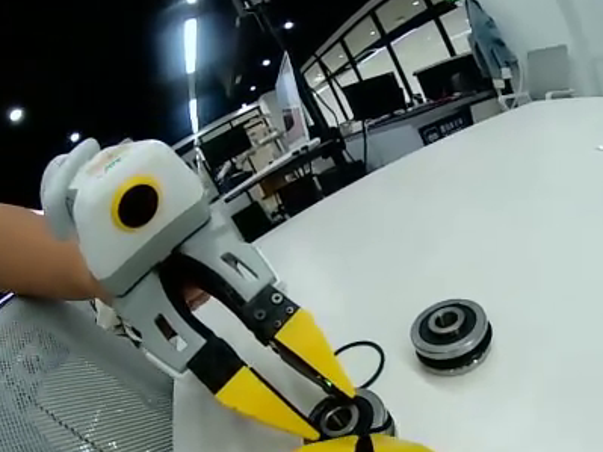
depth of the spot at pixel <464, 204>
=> 1.0 ft
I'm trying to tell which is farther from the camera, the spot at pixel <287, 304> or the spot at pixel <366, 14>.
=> the spot at pixel <366, 14>
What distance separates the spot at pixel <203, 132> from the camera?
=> 15.9 ft
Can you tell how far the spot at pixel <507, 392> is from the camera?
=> 0.4 ft
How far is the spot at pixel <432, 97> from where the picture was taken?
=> 9.4 ft
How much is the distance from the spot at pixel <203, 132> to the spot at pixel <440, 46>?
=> 11.8 ft
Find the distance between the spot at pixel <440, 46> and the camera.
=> 10.3 ft
